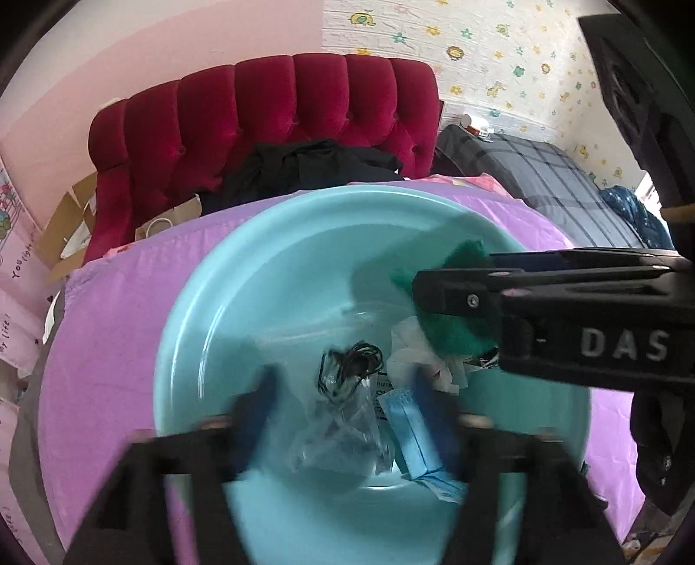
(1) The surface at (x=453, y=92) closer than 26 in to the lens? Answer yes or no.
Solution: No
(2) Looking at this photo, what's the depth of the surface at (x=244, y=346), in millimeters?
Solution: Roughly 171 mm from the viewpoint.
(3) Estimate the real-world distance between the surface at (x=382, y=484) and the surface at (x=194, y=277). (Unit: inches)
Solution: Roughly 7.5 in.
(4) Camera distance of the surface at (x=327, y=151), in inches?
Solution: That's 24.9 in.
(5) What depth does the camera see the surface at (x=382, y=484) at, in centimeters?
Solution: The camera is 16.3 cm from the surface at (x=382, y=484).
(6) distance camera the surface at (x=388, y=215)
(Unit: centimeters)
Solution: Depth: 19.8 cm.
